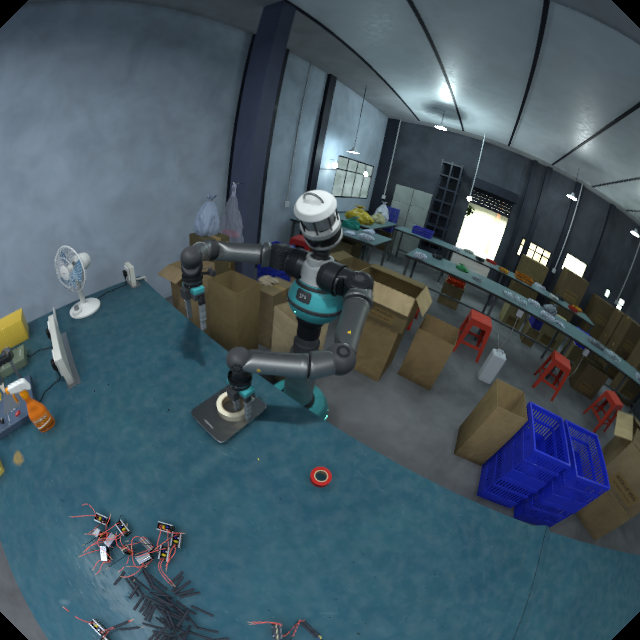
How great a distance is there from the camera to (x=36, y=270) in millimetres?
1231

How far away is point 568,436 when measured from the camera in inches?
40.01

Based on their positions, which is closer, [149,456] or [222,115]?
[149,456]

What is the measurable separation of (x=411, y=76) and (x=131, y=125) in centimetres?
336.8

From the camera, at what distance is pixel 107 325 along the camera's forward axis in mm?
1014

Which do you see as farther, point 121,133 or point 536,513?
point 121,133

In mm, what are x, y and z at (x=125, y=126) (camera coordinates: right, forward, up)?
(-1686, 1358, 1677)

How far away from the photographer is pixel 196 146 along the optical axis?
206.7 centimetres

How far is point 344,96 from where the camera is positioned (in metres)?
3.330

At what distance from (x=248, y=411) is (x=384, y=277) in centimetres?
169.1

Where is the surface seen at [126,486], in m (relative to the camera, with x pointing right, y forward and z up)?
(-0.550, 0.488, -0.473)

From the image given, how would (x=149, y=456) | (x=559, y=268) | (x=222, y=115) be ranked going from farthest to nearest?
(x=559, y=268)
(x=222, y=115)
(x=149, y=456)

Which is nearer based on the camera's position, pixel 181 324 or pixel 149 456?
pixel 149 456

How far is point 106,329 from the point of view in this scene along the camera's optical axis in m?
0.990

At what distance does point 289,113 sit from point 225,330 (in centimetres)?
302.5

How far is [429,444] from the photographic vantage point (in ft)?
5.398

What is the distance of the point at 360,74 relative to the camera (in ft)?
8.509

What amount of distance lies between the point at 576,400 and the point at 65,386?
4.828 meters

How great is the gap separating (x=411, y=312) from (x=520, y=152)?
5.159 m

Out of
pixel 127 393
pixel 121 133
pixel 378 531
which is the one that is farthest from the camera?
pixel 121 133

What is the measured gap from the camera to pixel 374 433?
5.548 ft

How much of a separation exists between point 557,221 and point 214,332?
6562mm

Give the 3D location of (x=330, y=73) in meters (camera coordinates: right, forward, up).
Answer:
(0.161, 2.733, 3.784)
